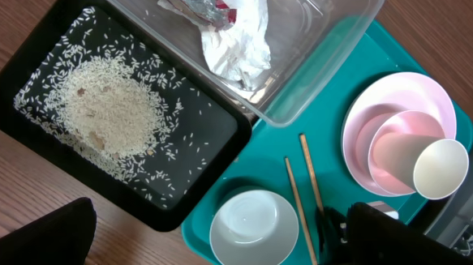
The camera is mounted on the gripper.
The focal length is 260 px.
Laterally, the pale pink round plate at (406, 91) lies away from the gripper tips by 27.2cm right.
Along the gripper's pointing direction, the pale pink round plate at (406, 91) lies ahead of the fingertips by 29.7cm.
Measured from the fingertips, the small white cup at (255, 225) is 32.2cm away.
Measured from the fingertips, the small pink bowl at (413, 122) is 37.8cm away.
